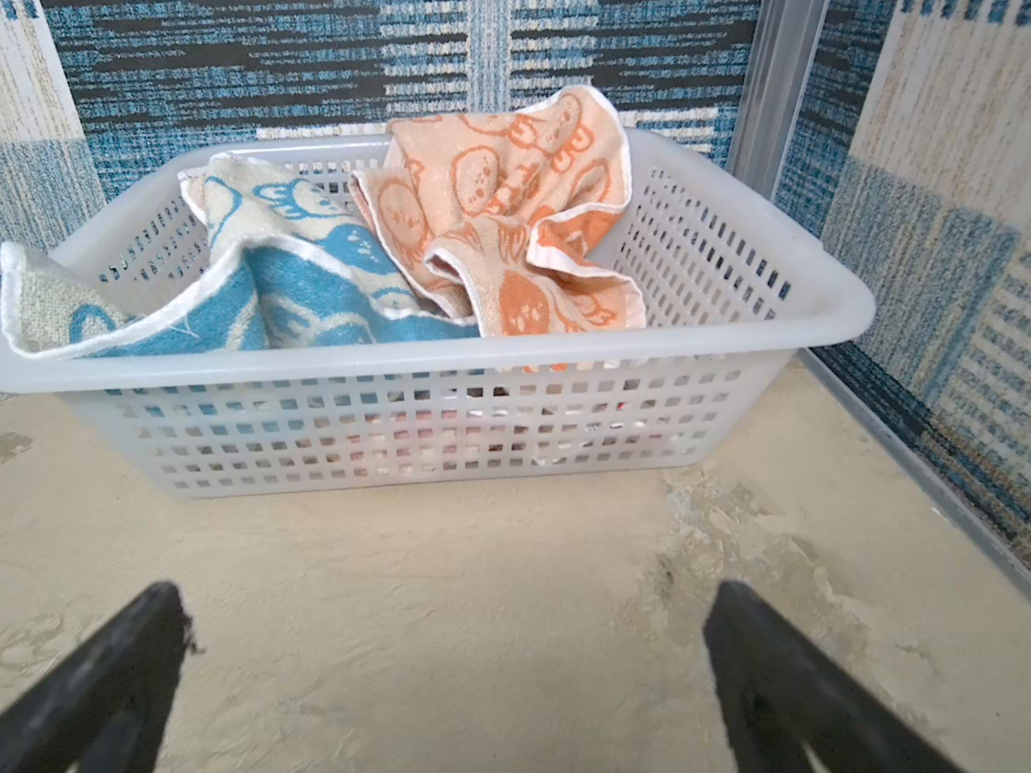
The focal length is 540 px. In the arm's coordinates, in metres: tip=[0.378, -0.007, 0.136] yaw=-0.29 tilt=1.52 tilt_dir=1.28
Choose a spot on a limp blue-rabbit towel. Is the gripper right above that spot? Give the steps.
Limp blue-rabbit towel: at (303, 282)
Going straight down, the gripper lands: below the picture
Gap right in the picture ~ -0.054 m
Gap up in the picture ~ 0.131 m
Picture right, in the arm's axes = (cos(yaw), sin(yaw)) = (cos(-0.29), sin(-0.29)) = (0.958, -0.286)
Picture up, in the arm's axes = (-sin(yaw), cos(yaw)) = (0.286, 0.958)
Move = gap right * picture right + gap up * picture up = -0.054 * (0.958, -0.286) + 0.131 * (0.286, 0.958) = (-0.014, 0.141) m
Target = tip + move = (0.378, -0.007) + (-0.014, 0.141) = (0.364, 0.134) m
Distance to move = sqrt((-0.014)**2 + 0.141**2) = 0.142 m
Lined up (within 0.02 m)? 0.142 >= 0.02, so no
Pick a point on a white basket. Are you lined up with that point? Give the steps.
White basket: at (233, 423)
Going straight down, the gripper lands: below the picture
Gap right in the picture ~ -0.087 m
Gap up in the picture ~ 0.115 m
Picture right, in the arm's axes = (cos(yaw), sin(yaw)) = (cos(-0.29), sin(-0.29)) = (0.958, -0.286)
Picture up, in the arm's axes = (-sin(yaw), cos(yaw)) = (0.286, 0.958)
Move = gap right * picture right + gap up * picture up = -0.087 * (0.958, -0.286) + 0.115 * (0.286, 0.958) = (-0.050, 0.135) m
Target = tip + move = (0.378, -0.007) + (-0.050, 0.135) = (0.328, 0.128) m
Distance to move = sqrt((-0.050)**2 + 0.135**2) = 0.144 m
Lined up (within 0.02 m)? 0.144 >= 0.02, so no
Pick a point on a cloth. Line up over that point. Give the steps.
Cloth: at (495, 195)
Going straight down, the gripper lands: below the picture
Gap right in the picture ~ 0.038 m
Gap up in the picture ~ 0.317 m
Picture right, in the arm's axes = (cos(yaw), sin(yaw)) = (cos(-0.29), sin(-0.29)) = (0.958, -0.286)
Picture up, in the arm's axes = (-sin(yaw), cos(yaw)) = (0.286, 0.958)
Move = gap right * picture right + gap up * picture up = 0.038 * (0.958, -0.286) + 0.317 * (0.286, 0.958) = (0.127, 0.293) m
Target = tip + move = (0.378, -0.007) + (0.127, 0.293) = (0.505, 0.286) m
Distance to move = sqrt(0.127**2 + 0.293**2) = 0.319 m
Already lined up (within 0.02 m)? 0.319 >= 0.02, so no
